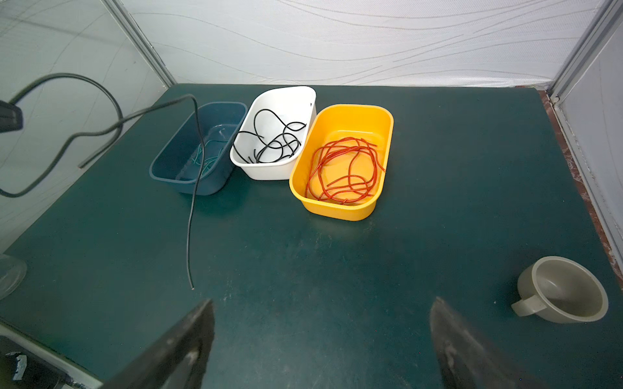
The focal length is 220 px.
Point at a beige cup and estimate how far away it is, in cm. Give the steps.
Position in the image: (566, 292)
Edge pixels: (557, 322), (568, 259)
Apparent size = √((568 - 557)² + (322 - 259)²) = 64 px
Actual size ≈ 7.1 cm
Distance from the camera = focal length × actual size / apparent size = 220 × 7.1 / 64 = 24.4 cm
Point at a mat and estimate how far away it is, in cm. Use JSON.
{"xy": [197, 236], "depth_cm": 43.4}
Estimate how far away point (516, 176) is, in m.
0.394
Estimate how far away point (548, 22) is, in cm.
44.1
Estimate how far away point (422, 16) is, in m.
0.488
